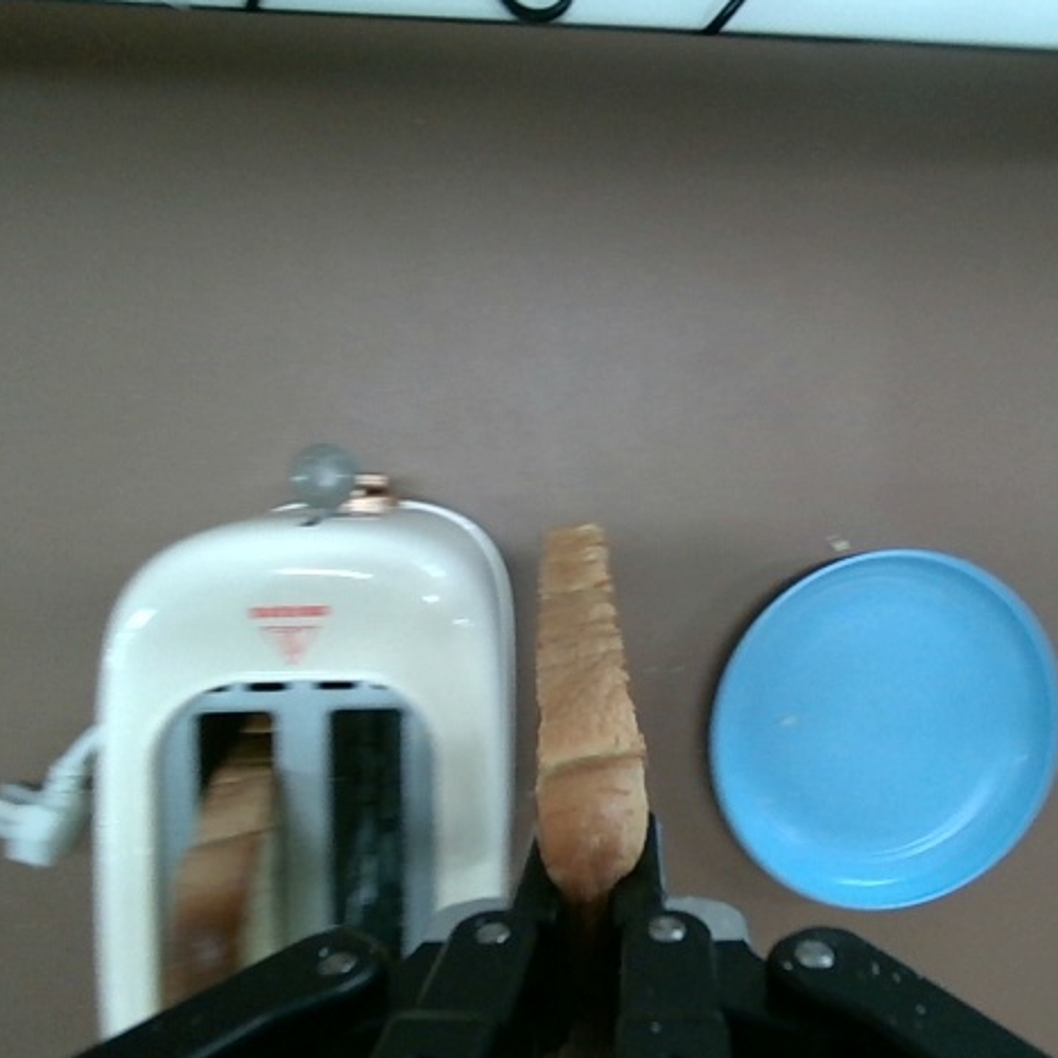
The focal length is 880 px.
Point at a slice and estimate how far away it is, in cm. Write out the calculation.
Location: (591, 704)
Edges: (539, 713), (634, 713)
Span in the image = 634 - 539 = 95 px
Real span ≈ 1.7 cm
Depth = focal length · real span / span in the image = 880 · 1.7 / 95 = 15.7 cm
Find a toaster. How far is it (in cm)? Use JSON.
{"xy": [295, 649], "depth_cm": 28.4}
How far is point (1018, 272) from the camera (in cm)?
49.5
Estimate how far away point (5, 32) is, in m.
0.40
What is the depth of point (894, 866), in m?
0.49
